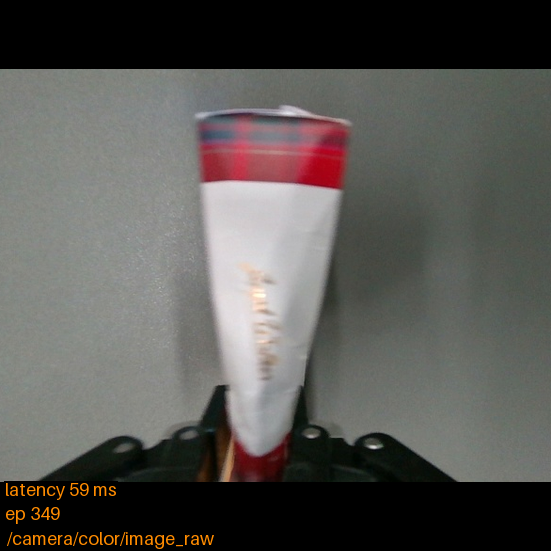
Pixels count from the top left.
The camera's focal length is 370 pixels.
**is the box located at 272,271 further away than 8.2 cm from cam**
yes

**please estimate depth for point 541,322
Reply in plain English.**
Point 541,322 sits 22.9 cm from the camera.

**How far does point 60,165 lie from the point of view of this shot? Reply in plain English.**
Measured from the camera, point 60,165 is 18.9 cm away.

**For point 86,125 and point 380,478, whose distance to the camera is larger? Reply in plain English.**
Comparing how far point 86,125 and point 380,478 are from the camera, the farther is point 86,125.

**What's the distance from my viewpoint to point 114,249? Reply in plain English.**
Point 114,249 is at a depth of 19.9 cm.

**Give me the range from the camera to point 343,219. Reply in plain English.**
In camera coordinates, point 343,219 has a depth of 20.6 cm.

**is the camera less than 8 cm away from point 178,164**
no

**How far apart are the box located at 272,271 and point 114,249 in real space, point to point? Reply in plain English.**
Going straight from the box located at 272,271 to point 114,249 covers 11.1 cm.

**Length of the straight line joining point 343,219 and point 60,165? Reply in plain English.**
A straight line from point 343,219 to point 60,165 would be 15.1 cm long.

